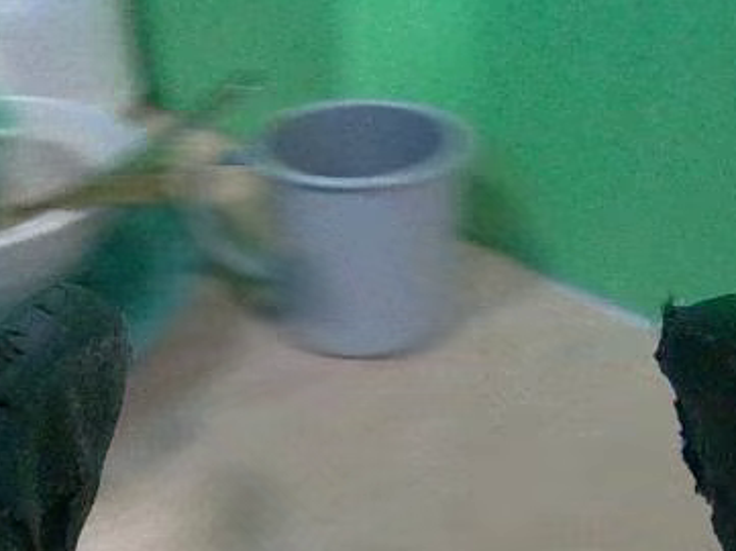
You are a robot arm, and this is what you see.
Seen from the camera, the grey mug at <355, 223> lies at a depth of 27.3 centimeters.
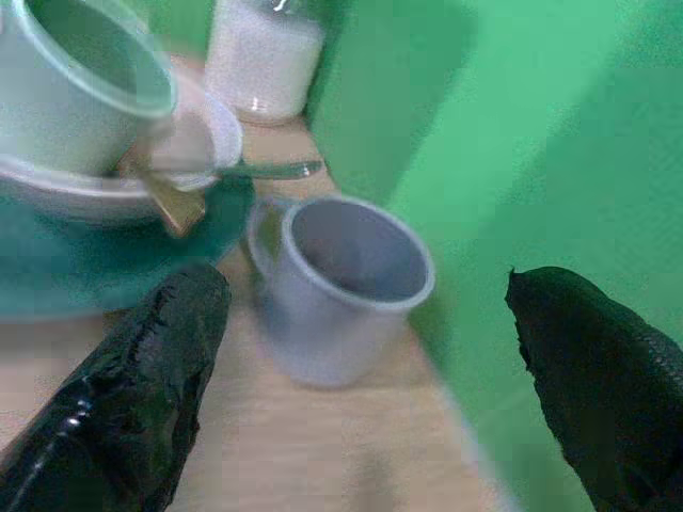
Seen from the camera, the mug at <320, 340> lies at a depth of 20.8 centimeters.
